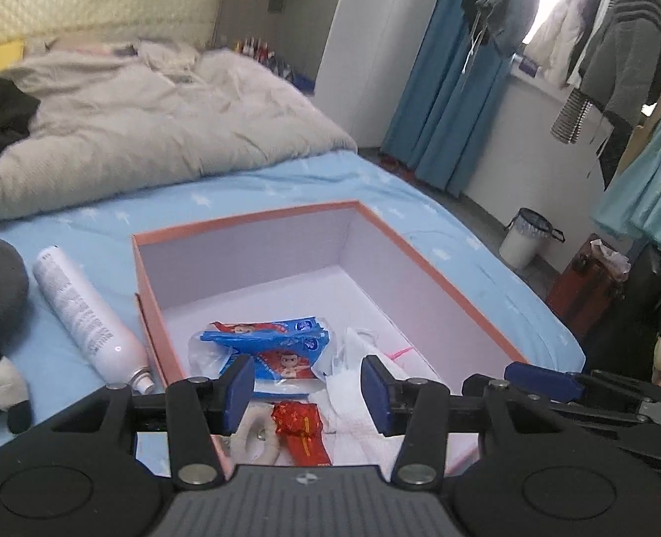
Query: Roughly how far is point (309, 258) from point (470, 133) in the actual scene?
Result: My estimate is 74.4 in.
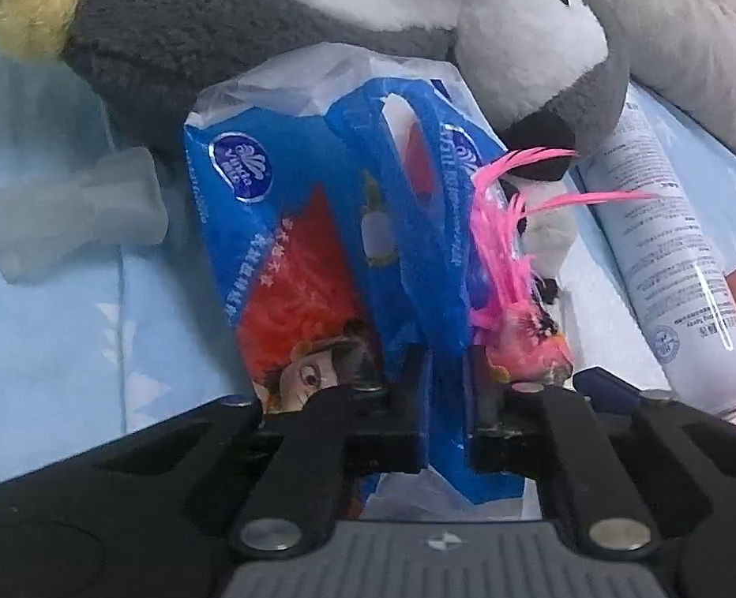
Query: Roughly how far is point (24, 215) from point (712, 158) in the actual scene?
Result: My estimate is 23.0 in.
